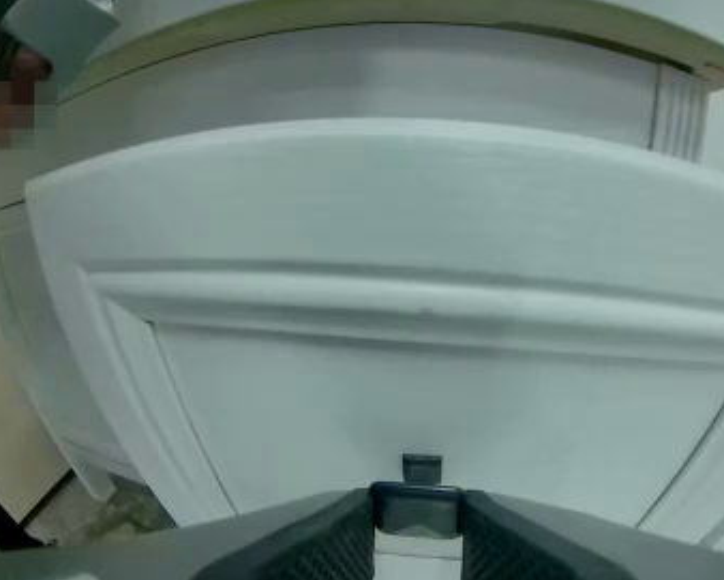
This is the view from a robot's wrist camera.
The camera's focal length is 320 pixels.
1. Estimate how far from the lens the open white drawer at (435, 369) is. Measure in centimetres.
10.3 cm, roughly.
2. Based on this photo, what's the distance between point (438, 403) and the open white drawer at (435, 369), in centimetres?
I get 1.4 cm.
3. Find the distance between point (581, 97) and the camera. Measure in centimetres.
Around 18.5 cm.
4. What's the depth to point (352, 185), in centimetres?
Roughly 9.0 cm from the viewpoint.
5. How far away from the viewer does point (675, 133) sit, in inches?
6.6 in.
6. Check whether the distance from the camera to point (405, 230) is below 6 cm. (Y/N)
N
